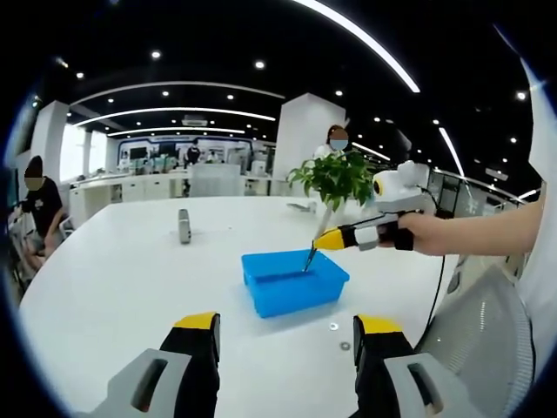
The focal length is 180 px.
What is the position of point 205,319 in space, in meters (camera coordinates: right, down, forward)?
(-0.049, 0.055, 0.092)

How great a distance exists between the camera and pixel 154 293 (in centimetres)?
24.6

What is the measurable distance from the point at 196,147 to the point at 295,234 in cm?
497.2

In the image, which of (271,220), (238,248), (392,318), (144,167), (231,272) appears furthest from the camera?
(144,167)

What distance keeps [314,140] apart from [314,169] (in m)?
2.464

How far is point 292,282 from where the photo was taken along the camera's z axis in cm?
35.4

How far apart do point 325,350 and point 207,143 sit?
17.534 ft

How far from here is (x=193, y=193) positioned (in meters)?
1.473

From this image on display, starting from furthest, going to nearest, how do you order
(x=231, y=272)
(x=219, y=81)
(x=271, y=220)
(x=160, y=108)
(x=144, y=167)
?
(x=144, y=167) → (x=160, y=108) → (x=219, y=81) → (x=271, y=220) → (x=231, y=272)

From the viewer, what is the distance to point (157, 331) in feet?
0.587

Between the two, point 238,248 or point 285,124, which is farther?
point 285,124

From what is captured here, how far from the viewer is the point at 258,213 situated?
81.9 cm

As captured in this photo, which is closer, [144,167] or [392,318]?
[392,318]

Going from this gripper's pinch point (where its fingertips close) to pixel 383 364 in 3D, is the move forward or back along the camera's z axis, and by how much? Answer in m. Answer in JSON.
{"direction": "back", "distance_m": 0.066}

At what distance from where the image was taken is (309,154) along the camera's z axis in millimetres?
2916

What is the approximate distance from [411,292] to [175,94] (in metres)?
4.894

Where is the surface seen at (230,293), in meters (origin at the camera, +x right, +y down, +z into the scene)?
(-0.104, 0.119, 0.302)

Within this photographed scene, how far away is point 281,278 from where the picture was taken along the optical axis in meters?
0.363

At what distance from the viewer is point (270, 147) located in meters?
4.826

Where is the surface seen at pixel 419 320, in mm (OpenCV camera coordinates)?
(252, 181, 250)

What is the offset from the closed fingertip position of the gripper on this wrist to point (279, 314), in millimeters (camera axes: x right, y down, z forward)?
(-17, 81, 151)

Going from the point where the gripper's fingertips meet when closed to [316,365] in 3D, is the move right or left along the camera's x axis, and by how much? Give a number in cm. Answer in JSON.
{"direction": "right", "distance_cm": 3.2}

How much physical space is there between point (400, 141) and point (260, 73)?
8.419ft

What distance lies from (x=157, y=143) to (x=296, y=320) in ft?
18.533

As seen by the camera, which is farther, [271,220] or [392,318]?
[271,220]

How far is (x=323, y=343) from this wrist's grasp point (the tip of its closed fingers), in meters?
0.156

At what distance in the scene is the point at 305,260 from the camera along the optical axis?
390mm
